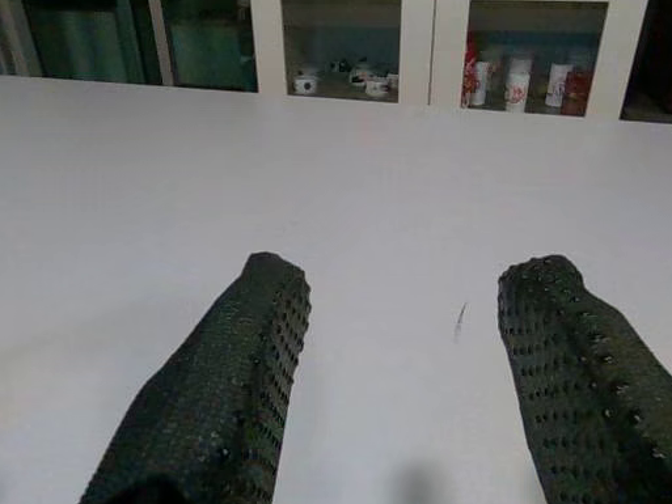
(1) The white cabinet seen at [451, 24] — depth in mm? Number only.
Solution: 835
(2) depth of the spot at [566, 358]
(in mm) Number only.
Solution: 73
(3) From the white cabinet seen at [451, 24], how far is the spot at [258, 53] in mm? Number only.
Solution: 338
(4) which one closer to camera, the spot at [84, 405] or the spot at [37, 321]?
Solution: spot at [84, 405]
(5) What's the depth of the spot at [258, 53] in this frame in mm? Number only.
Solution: 931
